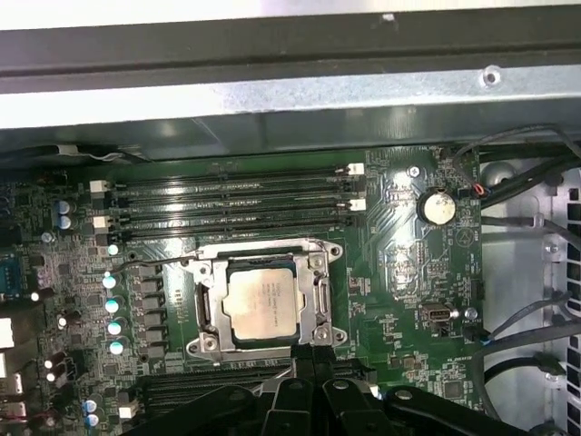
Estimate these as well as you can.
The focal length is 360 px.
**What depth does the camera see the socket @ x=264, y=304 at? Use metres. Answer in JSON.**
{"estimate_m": 0.223}

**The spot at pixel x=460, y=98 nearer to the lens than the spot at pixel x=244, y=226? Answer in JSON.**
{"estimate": true}

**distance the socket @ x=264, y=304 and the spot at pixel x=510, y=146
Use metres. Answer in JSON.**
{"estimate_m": 0.198}

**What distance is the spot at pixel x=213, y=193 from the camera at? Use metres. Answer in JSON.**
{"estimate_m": 0.223}

